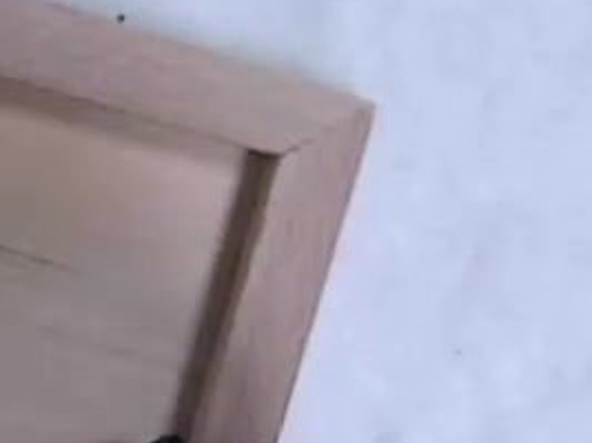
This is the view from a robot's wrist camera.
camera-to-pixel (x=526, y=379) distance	15 centimeters
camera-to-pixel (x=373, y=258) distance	14 centimeters
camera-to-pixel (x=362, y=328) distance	14 centimeters
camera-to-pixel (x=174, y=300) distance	13 centimeters
